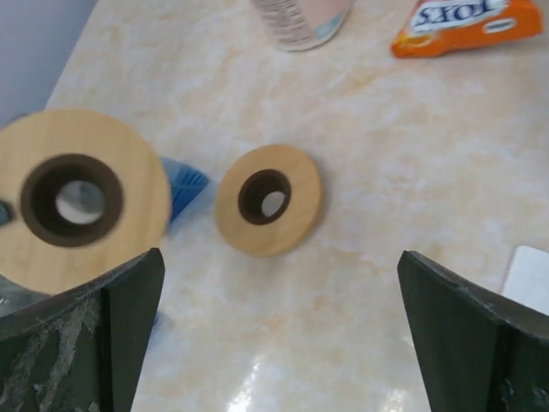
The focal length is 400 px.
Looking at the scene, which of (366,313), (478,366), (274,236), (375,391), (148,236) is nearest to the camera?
(478,366)

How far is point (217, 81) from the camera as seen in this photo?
532 millimetres

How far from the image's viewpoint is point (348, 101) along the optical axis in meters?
0.43

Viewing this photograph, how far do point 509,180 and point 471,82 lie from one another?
10.8 cm

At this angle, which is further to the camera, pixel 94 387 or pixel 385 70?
pixel 385 70

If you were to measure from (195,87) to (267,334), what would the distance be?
1.135ft

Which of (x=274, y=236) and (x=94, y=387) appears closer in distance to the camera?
(x=94, y=387)

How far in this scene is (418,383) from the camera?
12.21 inches

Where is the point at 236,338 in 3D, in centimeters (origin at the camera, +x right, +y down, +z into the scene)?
(-3.8, 13.1, 39.4)

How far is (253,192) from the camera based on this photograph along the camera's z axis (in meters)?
0.42

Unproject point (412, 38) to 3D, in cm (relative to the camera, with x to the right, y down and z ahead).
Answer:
(13.7, -16.7, 38.8)

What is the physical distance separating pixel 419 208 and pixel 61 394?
32.8 centimetres

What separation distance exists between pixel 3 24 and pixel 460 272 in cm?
79.1

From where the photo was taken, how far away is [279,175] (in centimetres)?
40.4

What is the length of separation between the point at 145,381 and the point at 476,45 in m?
0.47

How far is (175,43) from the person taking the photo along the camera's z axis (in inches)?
23.72

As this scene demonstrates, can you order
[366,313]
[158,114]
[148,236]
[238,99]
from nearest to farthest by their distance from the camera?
1. [148,236]
2. [366,313]
3. [238,99]
4. [158,114]

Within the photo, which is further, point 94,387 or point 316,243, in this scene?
point 316,243

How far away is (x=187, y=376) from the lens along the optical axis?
403 mm

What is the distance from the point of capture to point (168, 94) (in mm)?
568

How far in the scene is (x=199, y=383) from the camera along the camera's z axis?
39.5 cm

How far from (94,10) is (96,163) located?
63.4cm

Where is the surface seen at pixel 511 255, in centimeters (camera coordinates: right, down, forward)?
(19.2, 4.0, 31.1)
